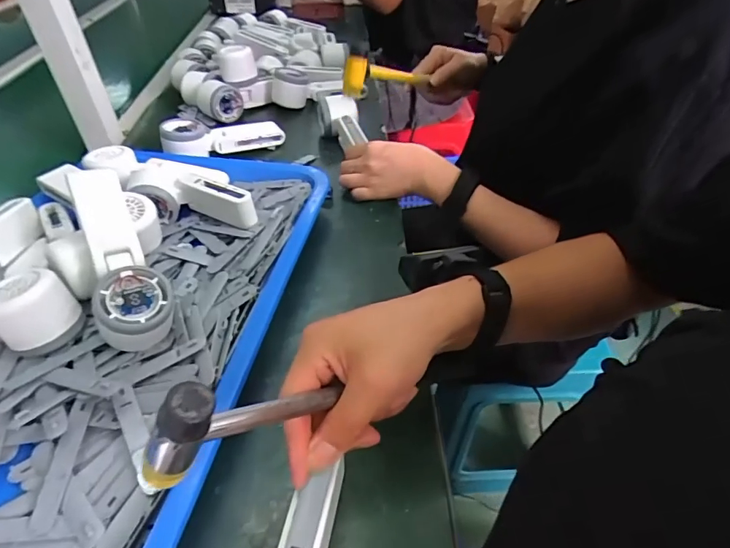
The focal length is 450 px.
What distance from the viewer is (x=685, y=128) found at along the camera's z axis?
16.14 inches

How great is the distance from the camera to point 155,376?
1.171 feet

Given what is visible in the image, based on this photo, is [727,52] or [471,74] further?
[471,74]

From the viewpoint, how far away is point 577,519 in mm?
383

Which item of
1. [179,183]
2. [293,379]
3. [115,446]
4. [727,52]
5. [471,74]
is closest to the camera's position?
[293,379]

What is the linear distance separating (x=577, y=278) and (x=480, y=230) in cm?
16.8

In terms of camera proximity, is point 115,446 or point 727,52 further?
point 727,52

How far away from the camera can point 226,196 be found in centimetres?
49.2

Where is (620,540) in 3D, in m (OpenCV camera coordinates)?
(0.208, 0.217, 0.370)

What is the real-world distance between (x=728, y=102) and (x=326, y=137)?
48.8cm

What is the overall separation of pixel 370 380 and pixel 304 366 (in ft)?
0.14

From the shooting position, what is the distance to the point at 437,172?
1.757ft

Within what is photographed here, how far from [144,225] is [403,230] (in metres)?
0.28

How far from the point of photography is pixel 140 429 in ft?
1.08

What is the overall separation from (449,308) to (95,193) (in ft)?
1.09

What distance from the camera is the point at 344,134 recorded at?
653 mm

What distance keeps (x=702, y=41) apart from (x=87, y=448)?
22.93 inches

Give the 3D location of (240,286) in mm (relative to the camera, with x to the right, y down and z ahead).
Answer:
(-116, 11, 424)

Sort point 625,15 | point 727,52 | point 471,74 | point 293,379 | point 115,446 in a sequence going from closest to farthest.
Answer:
point 293,379 → point 115,446 → point 727,52 → point 625,15 → point 471,74

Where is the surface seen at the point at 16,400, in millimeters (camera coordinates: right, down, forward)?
(-263, 95, 342)

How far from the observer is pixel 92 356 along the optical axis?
0.38 metres

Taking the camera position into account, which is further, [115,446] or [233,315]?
[233,315]

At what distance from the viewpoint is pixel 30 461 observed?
32.5 cm
